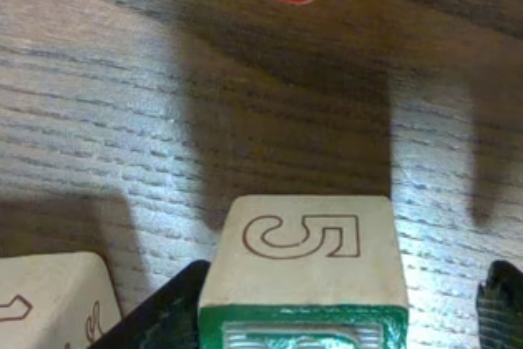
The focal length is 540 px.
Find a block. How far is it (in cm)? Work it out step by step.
Pixel: (304, 290)
Endpoints: (201, 298), (405, 298)
Apparent size = 405 - 201 = 204 px
Physical size ≈ 2.9 cm
Depth = focal length × physical size / apparent size = 540 × 2.9 / 204 = 7.7 cm
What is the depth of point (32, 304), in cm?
9.2
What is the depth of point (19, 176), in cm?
10.2
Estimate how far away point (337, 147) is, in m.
0.100
